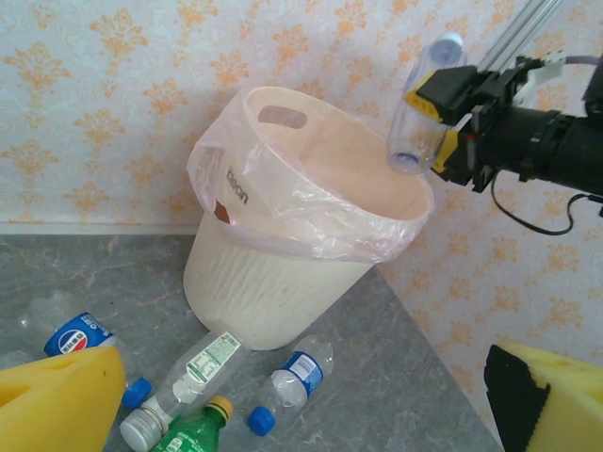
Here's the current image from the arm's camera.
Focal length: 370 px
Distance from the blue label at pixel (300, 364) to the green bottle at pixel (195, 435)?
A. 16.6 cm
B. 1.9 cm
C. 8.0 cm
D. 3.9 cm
A
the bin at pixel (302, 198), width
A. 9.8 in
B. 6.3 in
A
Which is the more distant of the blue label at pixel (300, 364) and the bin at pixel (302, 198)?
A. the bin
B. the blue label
B
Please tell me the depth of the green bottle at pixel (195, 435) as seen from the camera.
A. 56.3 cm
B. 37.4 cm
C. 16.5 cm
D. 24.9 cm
B
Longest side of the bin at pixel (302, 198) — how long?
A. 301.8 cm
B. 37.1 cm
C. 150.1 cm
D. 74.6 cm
B
